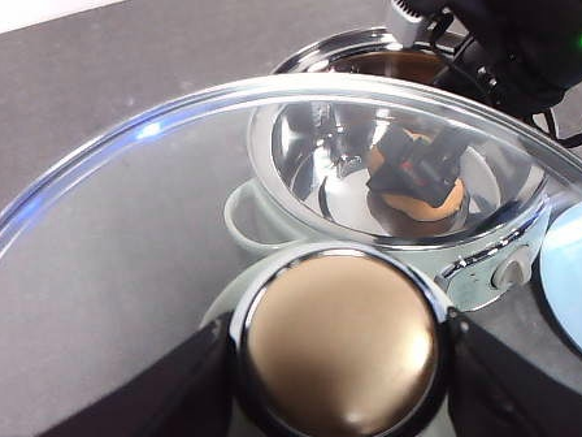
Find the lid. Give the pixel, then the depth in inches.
x=72, y=273, 22.0 in
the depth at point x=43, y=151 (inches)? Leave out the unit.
26.0
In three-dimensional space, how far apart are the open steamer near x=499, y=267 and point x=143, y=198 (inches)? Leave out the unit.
14.0
